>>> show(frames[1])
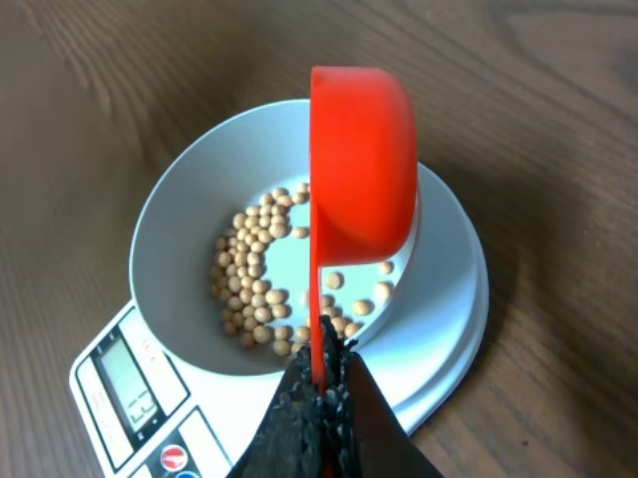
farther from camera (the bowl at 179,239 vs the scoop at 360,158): bowl
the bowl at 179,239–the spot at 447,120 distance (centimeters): 17.4
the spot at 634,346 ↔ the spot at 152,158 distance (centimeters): 32.0
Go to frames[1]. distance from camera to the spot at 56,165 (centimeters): 36.5
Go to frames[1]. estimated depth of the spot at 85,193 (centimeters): 33.7
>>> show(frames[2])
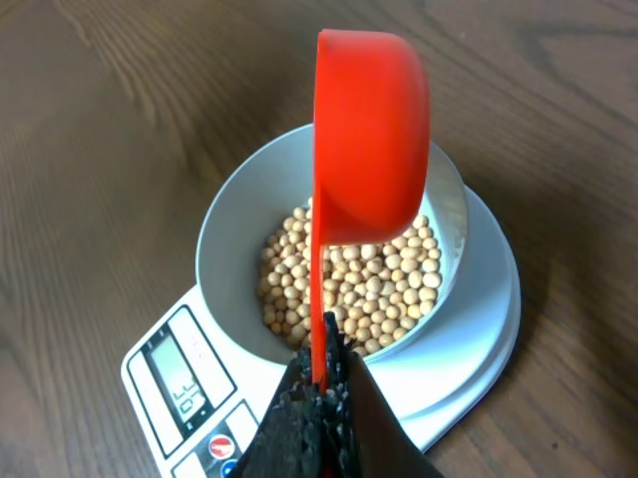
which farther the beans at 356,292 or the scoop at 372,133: beans
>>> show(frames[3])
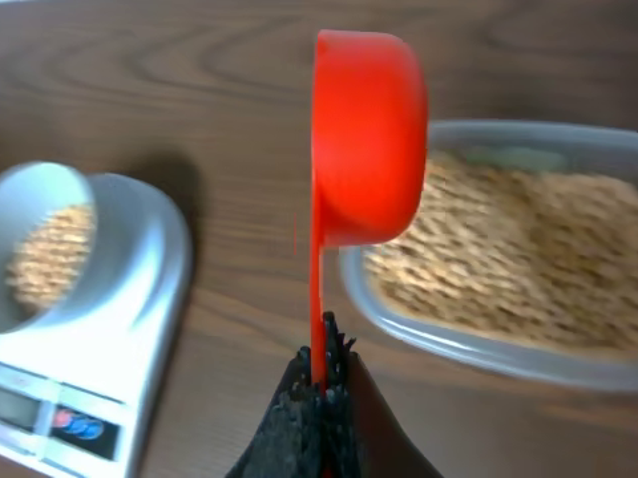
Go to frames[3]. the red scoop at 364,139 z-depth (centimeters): 10.1
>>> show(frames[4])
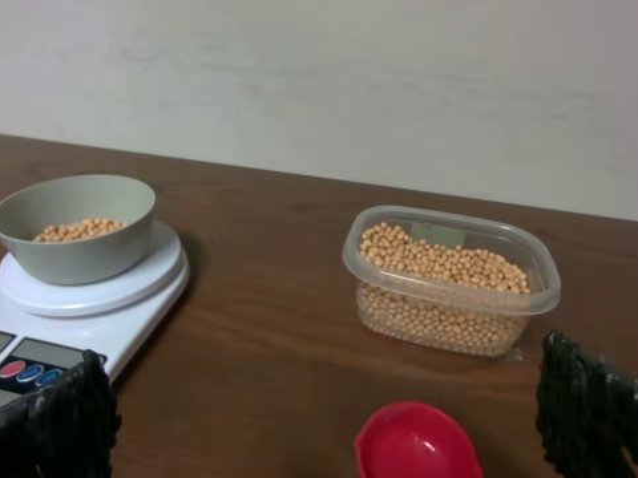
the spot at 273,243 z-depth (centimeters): 46.7
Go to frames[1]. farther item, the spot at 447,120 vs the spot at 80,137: spot at 80,137
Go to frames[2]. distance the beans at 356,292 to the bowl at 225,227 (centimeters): 7.1
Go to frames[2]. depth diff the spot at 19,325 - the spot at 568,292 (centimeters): 11.4
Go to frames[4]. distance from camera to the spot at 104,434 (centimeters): 9.3
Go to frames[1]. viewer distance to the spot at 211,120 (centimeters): 33.0
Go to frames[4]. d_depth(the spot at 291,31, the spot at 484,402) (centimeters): 24.0
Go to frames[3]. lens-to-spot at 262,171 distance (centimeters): 34.2
